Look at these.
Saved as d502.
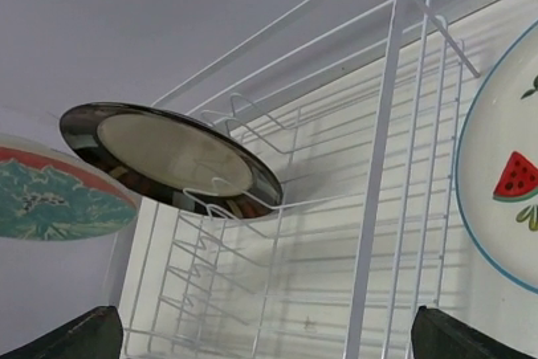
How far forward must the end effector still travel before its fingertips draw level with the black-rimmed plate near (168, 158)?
323 millimetres.

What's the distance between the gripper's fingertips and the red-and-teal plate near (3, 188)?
322 millimetres.

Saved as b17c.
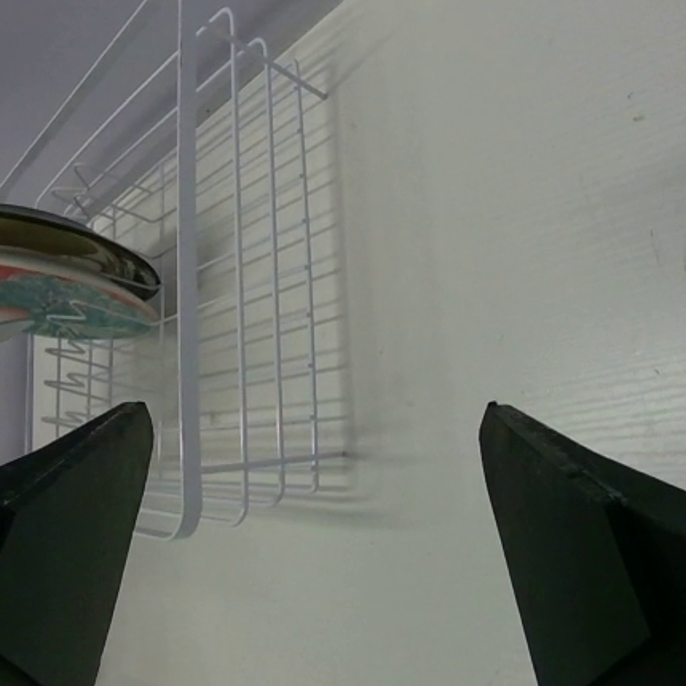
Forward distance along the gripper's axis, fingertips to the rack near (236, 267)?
262 millimetres.

